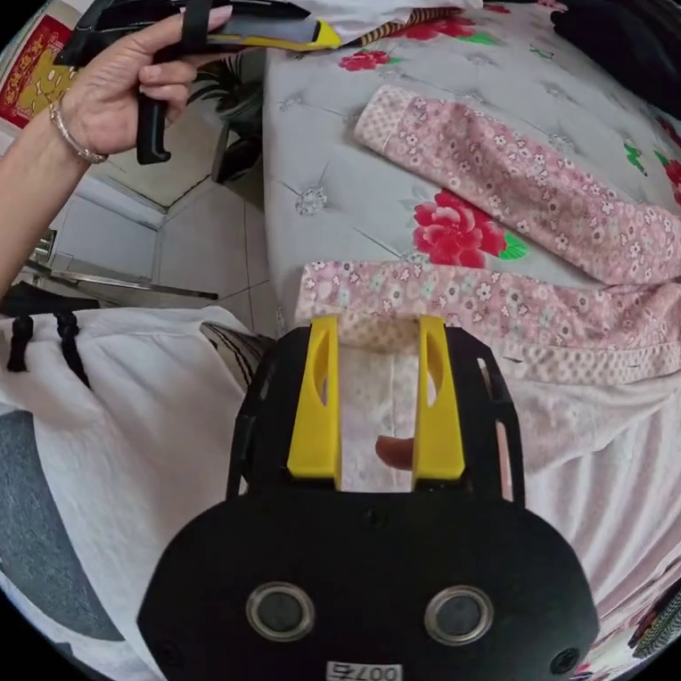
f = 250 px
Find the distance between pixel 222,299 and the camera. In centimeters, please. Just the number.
126.7
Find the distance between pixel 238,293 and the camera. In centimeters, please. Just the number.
124.1
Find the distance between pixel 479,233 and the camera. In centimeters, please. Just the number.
13.6
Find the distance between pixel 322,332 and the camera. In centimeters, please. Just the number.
10.4
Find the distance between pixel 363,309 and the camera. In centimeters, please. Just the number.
13.9
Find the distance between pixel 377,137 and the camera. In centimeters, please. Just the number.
15.3
